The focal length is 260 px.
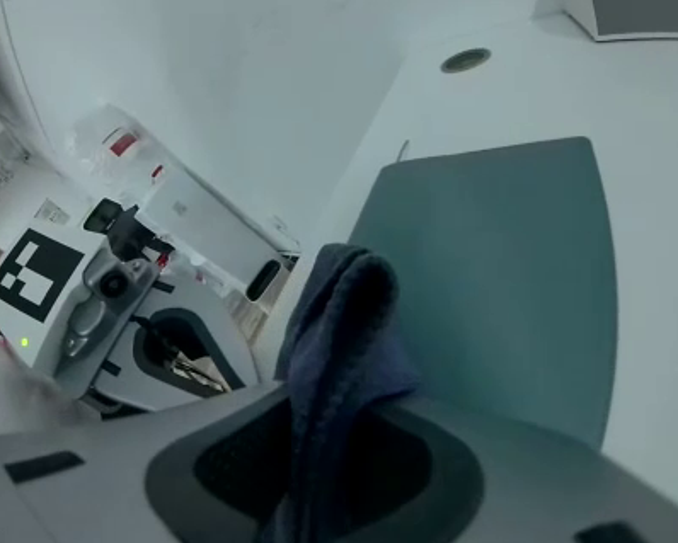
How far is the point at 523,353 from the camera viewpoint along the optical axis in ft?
0.26

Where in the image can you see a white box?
(660, 0)

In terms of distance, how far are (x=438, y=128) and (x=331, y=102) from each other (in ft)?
1.22

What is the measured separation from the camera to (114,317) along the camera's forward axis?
12.6 centimetres

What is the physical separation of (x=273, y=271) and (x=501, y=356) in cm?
128.2

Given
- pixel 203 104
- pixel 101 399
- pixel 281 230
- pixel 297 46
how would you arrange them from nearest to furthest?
1. pixel 101 399
2. pixel 297 46
3. pixel 203 104
4. pixel 281 230

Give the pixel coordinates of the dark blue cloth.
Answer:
(344, 327)

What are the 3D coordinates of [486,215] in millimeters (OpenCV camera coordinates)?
(73, -27, 117)

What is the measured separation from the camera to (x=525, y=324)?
0.08 meters

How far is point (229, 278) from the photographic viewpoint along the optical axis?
4.262 ft

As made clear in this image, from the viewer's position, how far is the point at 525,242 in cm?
9.9

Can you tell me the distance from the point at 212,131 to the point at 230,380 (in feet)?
2.75

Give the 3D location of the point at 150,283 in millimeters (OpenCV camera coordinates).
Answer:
(-126, 9, 148)

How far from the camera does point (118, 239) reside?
147.1 centimetres

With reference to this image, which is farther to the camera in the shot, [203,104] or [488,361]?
[203,104]

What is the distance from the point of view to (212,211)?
1.11m

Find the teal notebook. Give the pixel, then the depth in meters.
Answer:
(506, 266), 0.099 meters

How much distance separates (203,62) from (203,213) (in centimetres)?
73.9

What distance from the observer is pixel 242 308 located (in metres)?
1.58

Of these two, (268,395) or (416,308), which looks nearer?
(268,395)
